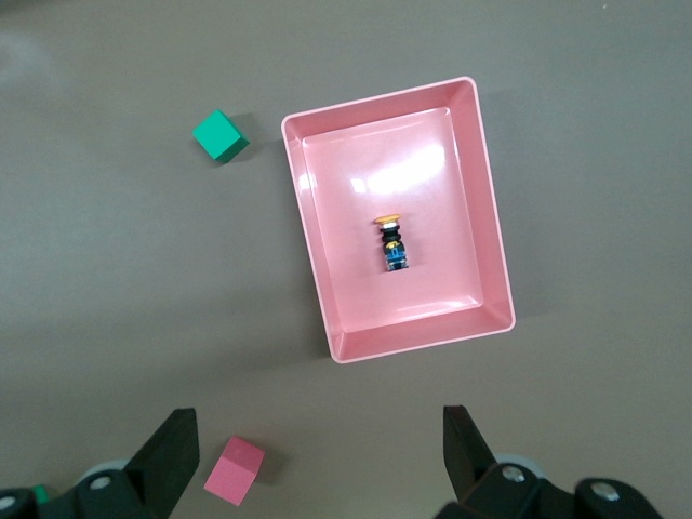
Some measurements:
Which of the pink cube at 235,470 and the tray at 378,101 is at the front, depth-wise?
Options: the tray | the pink cube
the tray
Could you tell me how far apart the tray at 378,101 and the pink cube at 235,470 really are?
Options: 0.118 meters | 0.255 meters | 0.552 meters
0.552 meters
Give me the depth of pixel 147,174.
Options: 0.394 meters | 0.612 meters
0.612 meters
